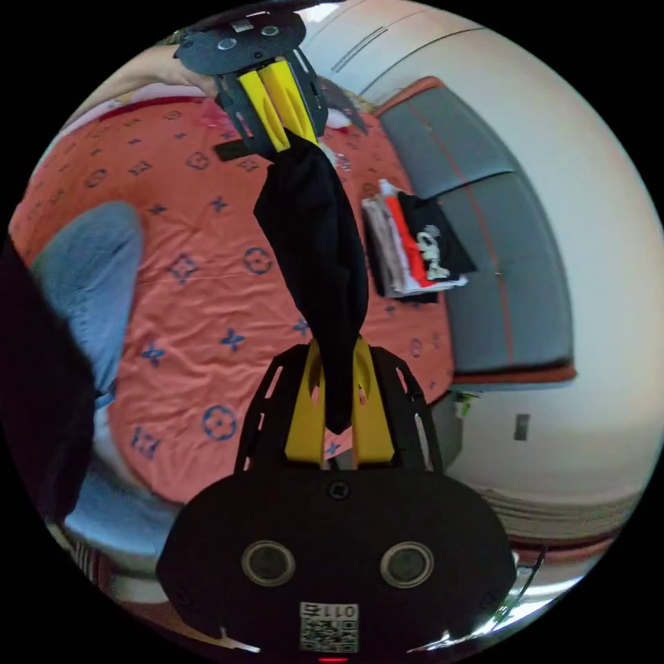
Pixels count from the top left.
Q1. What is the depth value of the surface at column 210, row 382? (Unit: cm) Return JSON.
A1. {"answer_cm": 35.2}

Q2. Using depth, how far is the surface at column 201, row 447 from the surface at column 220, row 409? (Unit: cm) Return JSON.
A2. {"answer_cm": 9.7}

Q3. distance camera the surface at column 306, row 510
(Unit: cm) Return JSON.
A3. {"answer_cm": 3.9}

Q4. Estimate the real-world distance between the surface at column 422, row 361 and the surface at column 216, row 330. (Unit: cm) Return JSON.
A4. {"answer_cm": 74.9}

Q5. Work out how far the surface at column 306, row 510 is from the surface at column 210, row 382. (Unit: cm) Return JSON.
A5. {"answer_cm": 40.4}

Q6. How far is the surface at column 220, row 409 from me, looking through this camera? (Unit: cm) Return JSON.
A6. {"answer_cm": 35.6}

